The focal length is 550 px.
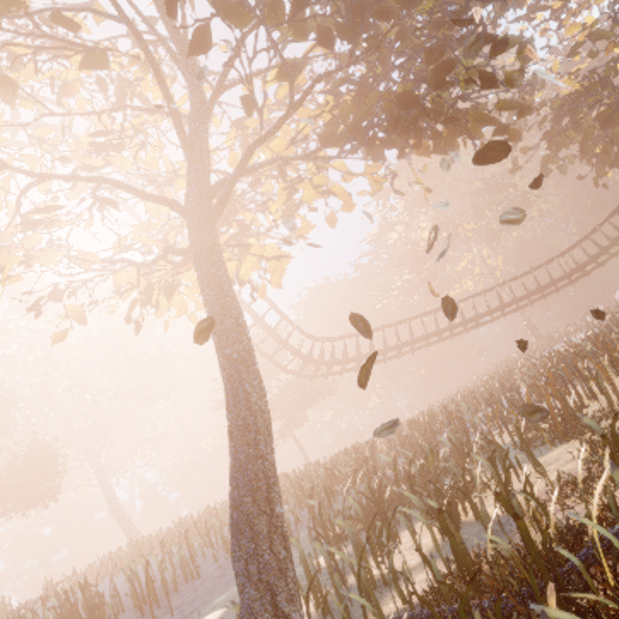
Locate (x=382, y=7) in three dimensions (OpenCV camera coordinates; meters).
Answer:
(0.86, -3.59, 6.03)

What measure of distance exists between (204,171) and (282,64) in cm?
189

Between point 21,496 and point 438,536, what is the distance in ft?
101

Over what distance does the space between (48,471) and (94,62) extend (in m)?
31.8

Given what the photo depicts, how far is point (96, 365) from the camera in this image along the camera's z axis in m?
45.9

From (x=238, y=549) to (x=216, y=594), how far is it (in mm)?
7392

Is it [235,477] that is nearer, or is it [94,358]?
[235,477]

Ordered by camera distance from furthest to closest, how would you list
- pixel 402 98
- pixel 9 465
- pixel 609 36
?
pixel 9 465 > pixel 609 36 > pixel 402 98

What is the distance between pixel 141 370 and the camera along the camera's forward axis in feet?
147

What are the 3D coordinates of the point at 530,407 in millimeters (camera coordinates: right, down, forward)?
(2764, 1191, 6626)

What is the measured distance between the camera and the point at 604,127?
1653cm

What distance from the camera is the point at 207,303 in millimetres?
7049

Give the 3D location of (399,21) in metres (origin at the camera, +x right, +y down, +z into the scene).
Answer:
(1.12, -3.61, 6.35)

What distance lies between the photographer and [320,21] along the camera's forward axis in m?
8.73

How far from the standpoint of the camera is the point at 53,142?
1189 centimetres

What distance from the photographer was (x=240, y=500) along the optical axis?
5.97 metres

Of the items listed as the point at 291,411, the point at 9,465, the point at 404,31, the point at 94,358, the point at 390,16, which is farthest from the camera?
the point at 94,358

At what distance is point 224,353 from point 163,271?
160 inches

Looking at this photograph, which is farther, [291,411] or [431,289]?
[291,411]

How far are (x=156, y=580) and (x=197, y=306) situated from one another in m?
8.54

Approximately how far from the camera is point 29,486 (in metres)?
34.4

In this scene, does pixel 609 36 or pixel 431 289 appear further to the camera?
pixel 609 36

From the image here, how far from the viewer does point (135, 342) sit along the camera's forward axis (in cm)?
4820
